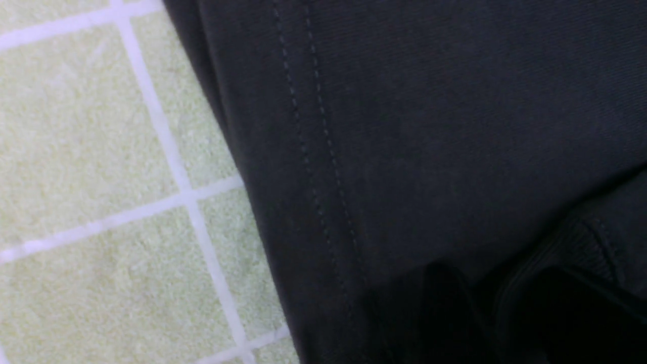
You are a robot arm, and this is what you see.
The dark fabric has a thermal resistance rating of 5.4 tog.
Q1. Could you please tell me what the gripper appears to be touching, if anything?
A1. Nothing that can be clearly seen

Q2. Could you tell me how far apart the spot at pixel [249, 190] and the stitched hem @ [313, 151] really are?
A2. roughly 0.6 in

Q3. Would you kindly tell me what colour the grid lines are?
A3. White

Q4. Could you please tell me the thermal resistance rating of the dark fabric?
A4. 5.4 tog

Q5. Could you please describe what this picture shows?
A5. A dark piece of fabric with two rows of stitching along its edge lies on a pale greenish surface marked with white grid lines, with folds and dark shadow at the lower right.

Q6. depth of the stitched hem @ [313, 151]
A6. Estimated at 3.9 in.

